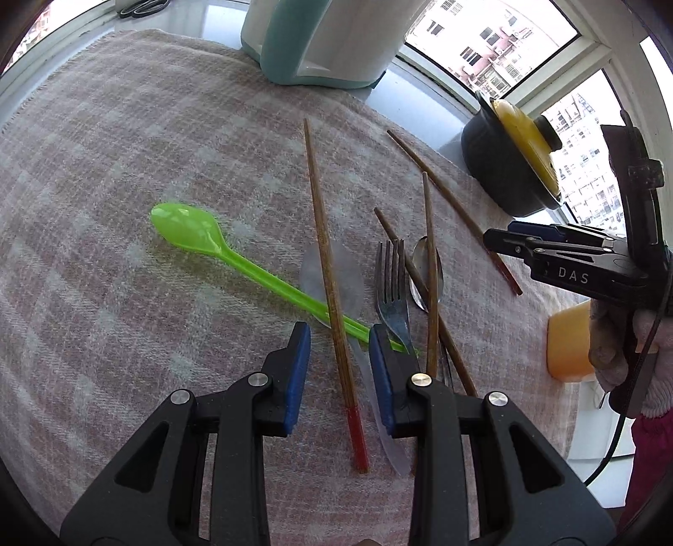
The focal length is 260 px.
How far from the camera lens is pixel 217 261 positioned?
124 millimetres

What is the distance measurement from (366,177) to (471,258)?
119mm

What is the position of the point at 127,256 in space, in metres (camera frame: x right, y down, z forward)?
(-0.109, -0.004, 0.102)

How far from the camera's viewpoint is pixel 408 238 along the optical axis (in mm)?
184

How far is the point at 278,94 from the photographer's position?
180mm

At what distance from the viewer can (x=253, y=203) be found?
14.3 cm

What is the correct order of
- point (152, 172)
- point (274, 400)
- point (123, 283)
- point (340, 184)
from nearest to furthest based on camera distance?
point (274, 400)
point (123, 283)
point (152, 172)
point (340, 184)

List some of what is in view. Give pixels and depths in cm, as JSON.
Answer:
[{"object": "green plastic spoon", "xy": [197, 235], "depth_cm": 10.9}, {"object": "red-tipped chopstick", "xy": [331, 290], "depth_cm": 13.9}]

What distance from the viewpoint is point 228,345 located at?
114 mm

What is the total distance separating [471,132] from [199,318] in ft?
1.07

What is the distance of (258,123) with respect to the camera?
0.16m

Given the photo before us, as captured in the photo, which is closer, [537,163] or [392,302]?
[392,302]

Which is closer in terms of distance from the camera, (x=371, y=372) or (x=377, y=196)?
(x=371, y=372)

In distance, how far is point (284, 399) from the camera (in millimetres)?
72

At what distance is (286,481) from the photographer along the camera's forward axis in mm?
100

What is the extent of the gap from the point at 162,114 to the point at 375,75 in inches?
8.15

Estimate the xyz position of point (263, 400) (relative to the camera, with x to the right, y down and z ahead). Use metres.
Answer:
(-0.023, 0.042, 0.070)

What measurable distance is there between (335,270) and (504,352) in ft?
0.60
